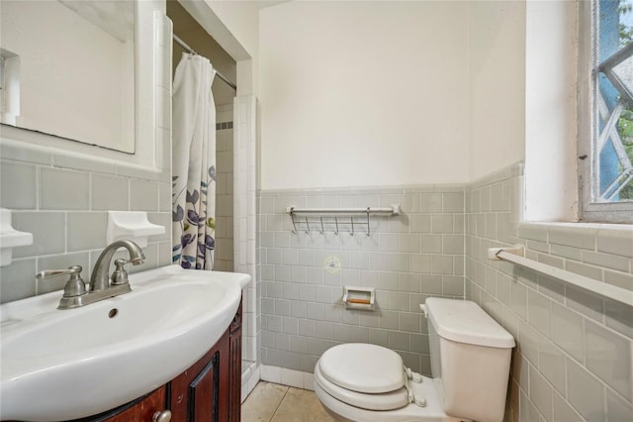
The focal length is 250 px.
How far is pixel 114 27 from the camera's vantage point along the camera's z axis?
845mm

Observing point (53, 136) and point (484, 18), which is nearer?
point (53, 136)

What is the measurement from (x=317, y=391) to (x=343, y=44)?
1877 mm

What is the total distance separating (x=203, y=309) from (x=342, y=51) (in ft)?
5.27

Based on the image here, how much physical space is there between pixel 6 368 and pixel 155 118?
85 centimetres

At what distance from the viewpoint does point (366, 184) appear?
1519 millimetres

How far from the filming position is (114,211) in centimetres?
77

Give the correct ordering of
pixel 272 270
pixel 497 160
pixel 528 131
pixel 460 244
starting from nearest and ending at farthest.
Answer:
1. pixel 528 131
2. pixel 497 160
3. pixel 460 244
4. pixel 272 270

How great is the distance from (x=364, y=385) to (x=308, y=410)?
0.68 m

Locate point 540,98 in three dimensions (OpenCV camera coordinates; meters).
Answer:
(0.73, -0.37, 0.82)

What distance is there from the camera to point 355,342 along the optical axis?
1.50 m

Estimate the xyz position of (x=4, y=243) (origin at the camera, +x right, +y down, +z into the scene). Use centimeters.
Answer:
(-61, 6, 49)

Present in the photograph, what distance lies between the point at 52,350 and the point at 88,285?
0.66ft

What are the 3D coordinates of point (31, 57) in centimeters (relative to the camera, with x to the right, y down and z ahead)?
(-73, -39, 64)

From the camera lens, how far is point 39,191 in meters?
0.61

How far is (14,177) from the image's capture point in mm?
567

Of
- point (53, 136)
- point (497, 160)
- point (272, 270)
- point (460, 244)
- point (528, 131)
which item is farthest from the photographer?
point (272, 270)

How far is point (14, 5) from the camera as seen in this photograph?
0.61 m

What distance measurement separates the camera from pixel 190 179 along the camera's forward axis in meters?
1.30

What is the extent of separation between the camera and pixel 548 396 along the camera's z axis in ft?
2.28

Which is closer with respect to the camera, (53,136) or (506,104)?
(53,136)

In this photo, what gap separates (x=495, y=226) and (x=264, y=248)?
1283 millimetres
